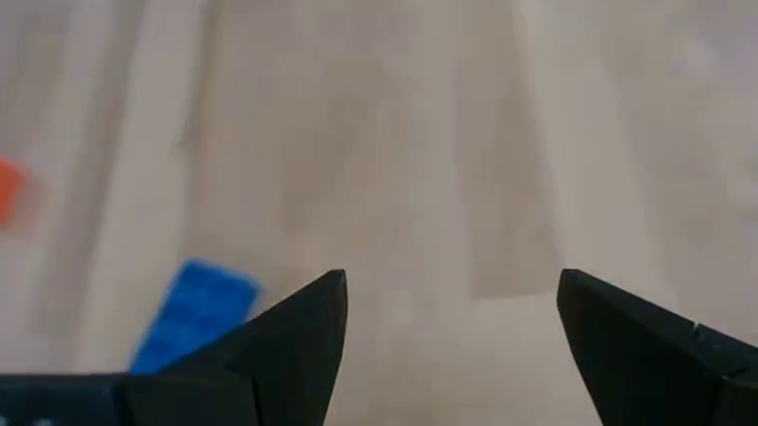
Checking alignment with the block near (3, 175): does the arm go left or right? Left
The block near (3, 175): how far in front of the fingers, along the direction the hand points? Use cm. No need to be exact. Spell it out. Twelve centimetres
